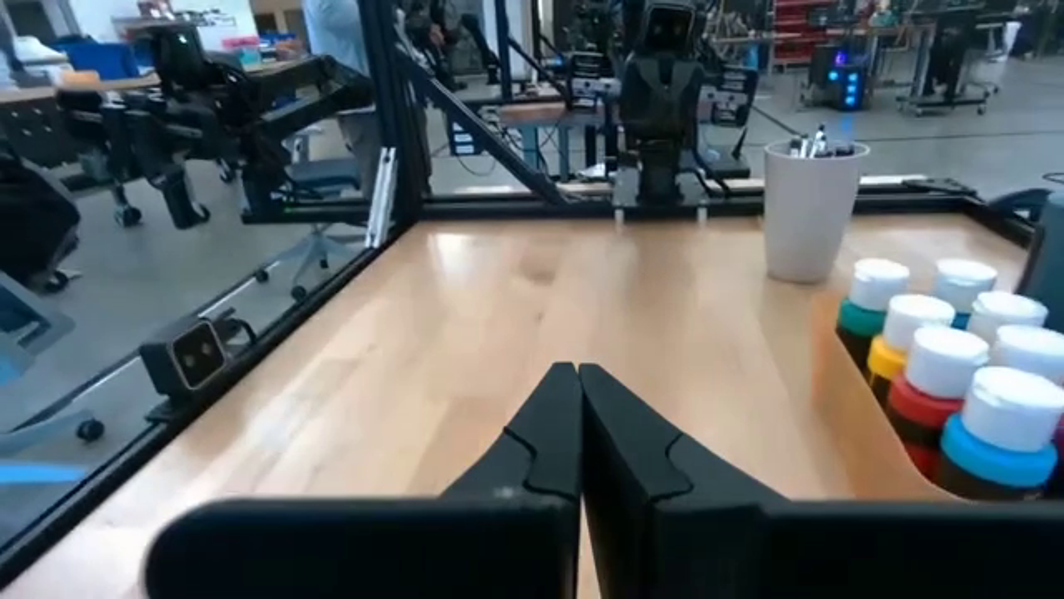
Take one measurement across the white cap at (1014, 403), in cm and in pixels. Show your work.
Actual size ≈ 3.1 cm
Edges: (1002, 449), (1023, 372)
Apparent size = √((1023 − 1002)² + (449 − 372)²) = 80 px
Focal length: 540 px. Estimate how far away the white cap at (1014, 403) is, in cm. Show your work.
Distance from the camera = focal length × actual size ÷ apparent size = 540 × 3.1 ÷ 80 = 20.9 cm
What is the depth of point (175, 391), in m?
0.399
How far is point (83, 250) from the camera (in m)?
3.496
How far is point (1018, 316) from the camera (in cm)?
25.3
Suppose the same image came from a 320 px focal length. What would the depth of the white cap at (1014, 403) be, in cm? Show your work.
Distance from the camera = focal length × actual size ÷ apparent size = 320 × 3.1 ÷ 80 = 12.4 cm
